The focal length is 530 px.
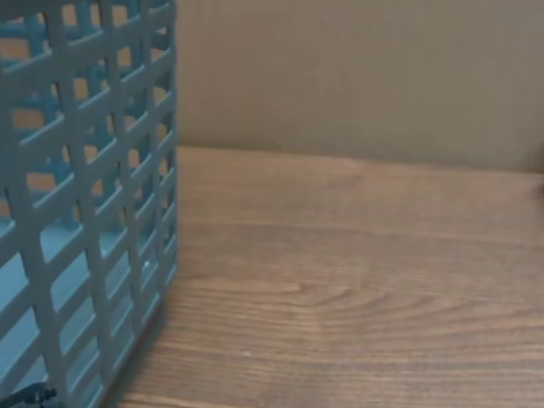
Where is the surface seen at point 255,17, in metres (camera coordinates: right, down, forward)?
(-0.015, -0.198, 0.578)

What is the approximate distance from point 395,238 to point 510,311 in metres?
0.13

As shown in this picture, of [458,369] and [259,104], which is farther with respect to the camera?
[259,104]

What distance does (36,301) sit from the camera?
196 millimetres

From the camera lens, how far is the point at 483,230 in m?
0.47

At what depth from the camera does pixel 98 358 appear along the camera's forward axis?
0.830 feet

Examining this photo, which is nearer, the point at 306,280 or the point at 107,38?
the point at 107,38

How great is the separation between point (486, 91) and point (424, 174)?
0.364ft

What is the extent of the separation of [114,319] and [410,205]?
331 millimetres

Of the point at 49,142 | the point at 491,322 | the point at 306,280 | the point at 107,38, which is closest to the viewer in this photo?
the point at 49,142

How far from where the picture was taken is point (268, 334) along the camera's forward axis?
1.183 feet

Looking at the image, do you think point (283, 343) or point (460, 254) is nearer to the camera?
point (283, 343)

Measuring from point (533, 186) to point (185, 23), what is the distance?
420 millimetres

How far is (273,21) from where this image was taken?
1.888 ft

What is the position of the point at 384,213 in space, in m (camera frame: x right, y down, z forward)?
(0.109, 0.009, 0.503)

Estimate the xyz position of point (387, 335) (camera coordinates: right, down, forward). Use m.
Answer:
(0.079, 0.090, 0.352)

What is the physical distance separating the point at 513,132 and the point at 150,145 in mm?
439

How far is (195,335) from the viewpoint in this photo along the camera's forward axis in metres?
0.36

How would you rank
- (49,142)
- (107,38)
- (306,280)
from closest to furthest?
(49,142) < (107,38) < (306,280)

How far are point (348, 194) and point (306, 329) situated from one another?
20.9 centimetres

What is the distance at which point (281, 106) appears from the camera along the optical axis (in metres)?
0.62

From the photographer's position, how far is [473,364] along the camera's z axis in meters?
0.32

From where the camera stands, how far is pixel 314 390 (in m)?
0.32
